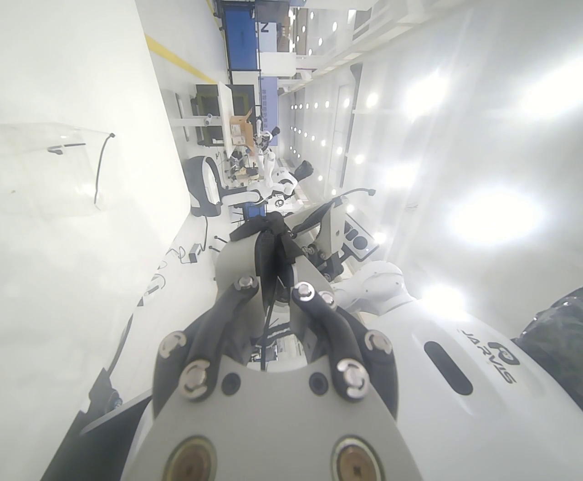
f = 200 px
estimated 3D distance, the surface at (248, 133) to the surface at (483, 239) (metres): 3.74
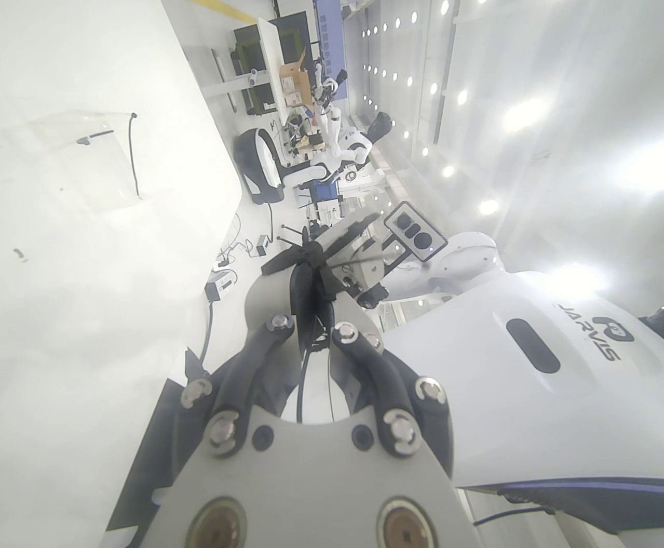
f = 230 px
estimated 3D distance, the surface at (134, 54) to the surface at (487, 226) (metres): 5.30
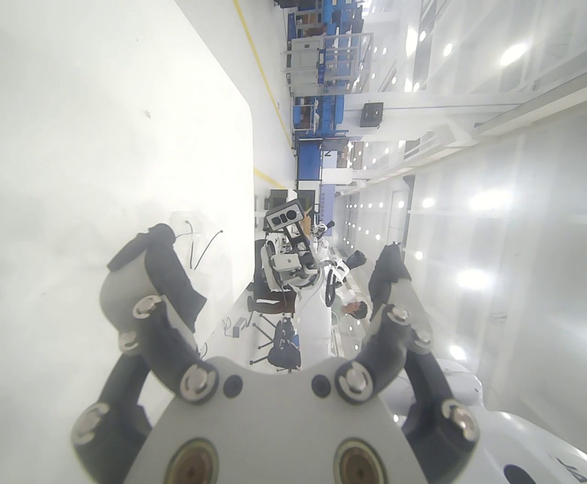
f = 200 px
estimated 3D distance, the surface at (228, 188) to the surface at (408, 123) (metres): 5.48
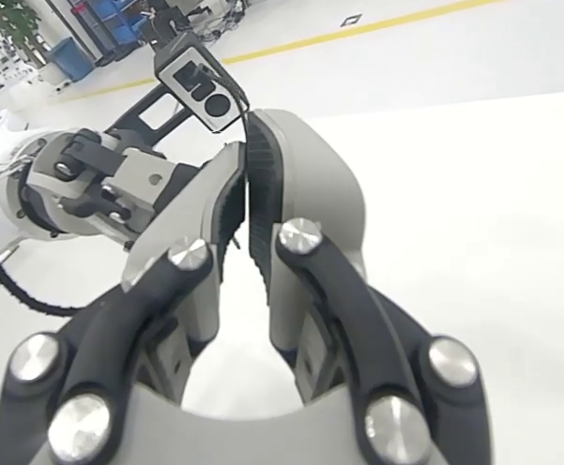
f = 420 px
estimated 3D distance, the surface at (10, 95) to the surface at (38, 65) (metres): 0.80
